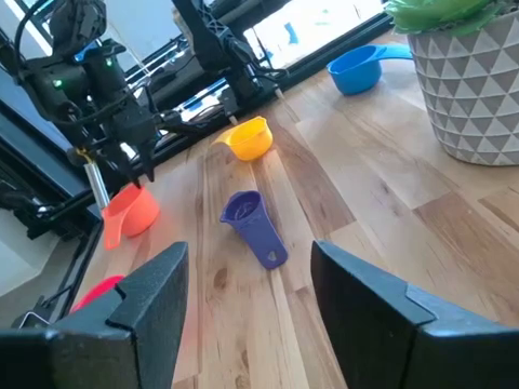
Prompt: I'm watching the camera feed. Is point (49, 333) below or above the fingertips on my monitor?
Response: below

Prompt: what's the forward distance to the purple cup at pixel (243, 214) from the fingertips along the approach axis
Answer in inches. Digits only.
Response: 12.1

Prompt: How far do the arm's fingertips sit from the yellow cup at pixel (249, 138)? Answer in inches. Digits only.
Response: 17.1

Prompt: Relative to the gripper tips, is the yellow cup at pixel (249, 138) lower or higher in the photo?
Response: higher

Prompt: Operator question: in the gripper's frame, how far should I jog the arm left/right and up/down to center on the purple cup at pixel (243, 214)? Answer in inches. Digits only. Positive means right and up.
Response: (0.7, -4.8)

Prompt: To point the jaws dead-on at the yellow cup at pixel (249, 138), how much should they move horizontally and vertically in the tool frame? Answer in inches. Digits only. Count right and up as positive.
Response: (1.2, -2.0)

